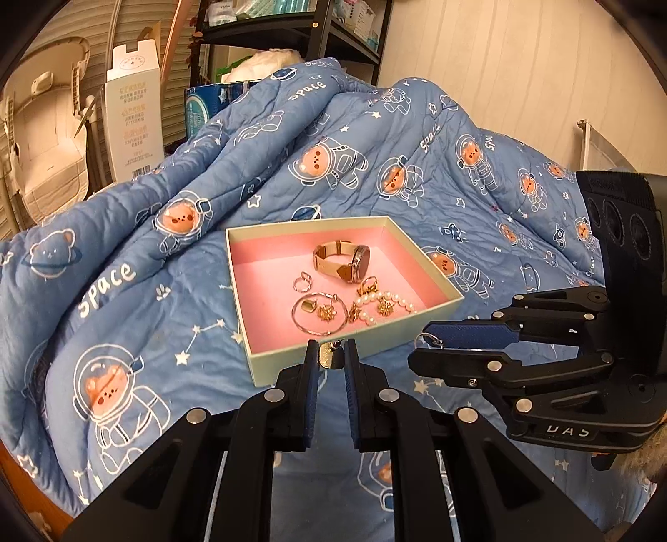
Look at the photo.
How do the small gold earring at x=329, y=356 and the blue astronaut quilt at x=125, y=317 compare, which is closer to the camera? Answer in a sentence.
In the comparison between the small gold earring at x=329, y=356 and the blue astronaut quilt at x=125, y=317, the closer to the camera is the small gold earring.
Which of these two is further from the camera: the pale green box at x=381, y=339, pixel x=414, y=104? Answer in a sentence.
Given the pale green box at x=381, y=339 and pixel x=414, y=104, the farther one from the lens is pixel x=414, y=104.
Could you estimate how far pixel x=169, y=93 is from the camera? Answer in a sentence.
From where the picture was taken, pixel x=169, y=93 is about 49.1 centimetres away.
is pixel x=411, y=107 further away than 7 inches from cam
yes
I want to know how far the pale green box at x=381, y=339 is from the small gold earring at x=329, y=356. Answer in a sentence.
A string stretched from the pale green box at x=381, y=339 to the small gold earring at x=329, y=356 would measure 9.4 centimetres.
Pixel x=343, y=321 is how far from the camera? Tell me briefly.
Pixel x=343, y=321 sits 24.3 centimetres from the camera.
